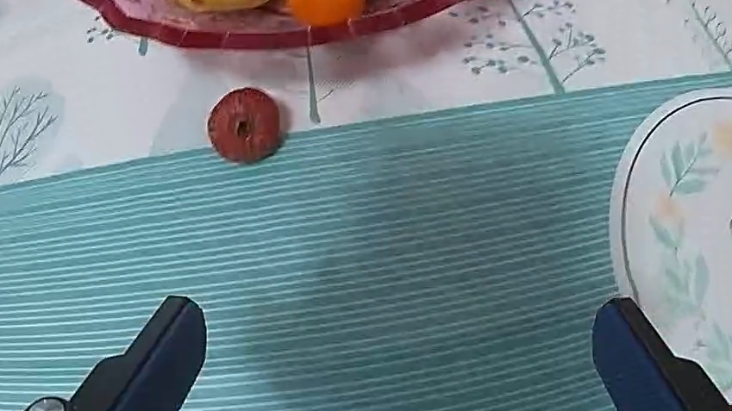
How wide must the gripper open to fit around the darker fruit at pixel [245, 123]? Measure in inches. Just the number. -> 1.3
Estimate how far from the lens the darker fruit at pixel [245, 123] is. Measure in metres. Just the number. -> 0.231
